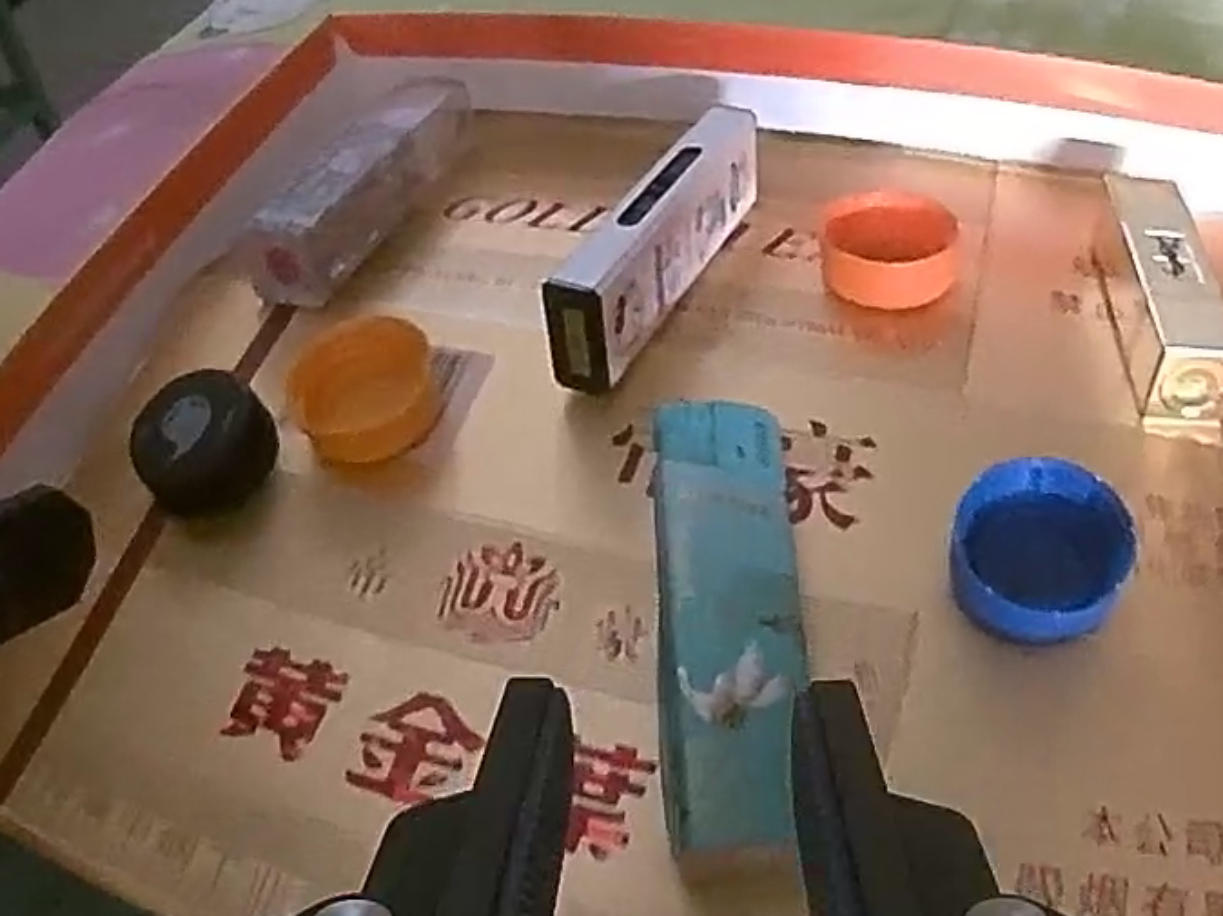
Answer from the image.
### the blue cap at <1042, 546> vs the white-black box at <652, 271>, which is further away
The white-black box is more distant.

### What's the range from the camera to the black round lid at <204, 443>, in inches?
The camera is 8.0 in from the black round lid at <204, 443>.

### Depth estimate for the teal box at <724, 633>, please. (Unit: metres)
I'd estimate 0.168 m.

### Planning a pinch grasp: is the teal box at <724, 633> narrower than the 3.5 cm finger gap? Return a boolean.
True

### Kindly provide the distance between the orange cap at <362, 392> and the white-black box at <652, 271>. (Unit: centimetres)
Roughly 6.1 cm in a straight line.

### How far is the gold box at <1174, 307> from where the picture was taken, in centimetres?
That's 19.9 cm.

